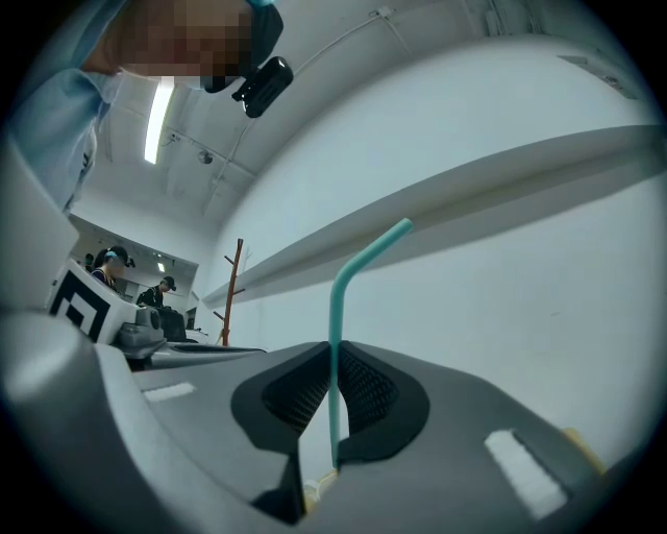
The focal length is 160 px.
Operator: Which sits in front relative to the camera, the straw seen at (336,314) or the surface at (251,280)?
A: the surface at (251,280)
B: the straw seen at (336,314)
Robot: B
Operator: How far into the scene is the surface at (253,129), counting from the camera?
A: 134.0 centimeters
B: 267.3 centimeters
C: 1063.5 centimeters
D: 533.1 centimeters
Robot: A
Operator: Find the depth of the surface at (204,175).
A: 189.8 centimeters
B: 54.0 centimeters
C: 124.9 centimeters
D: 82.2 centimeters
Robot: A
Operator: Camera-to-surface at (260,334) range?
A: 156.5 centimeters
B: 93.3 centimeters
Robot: B
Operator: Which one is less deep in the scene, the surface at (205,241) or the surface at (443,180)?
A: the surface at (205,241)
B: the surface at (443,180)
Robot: B
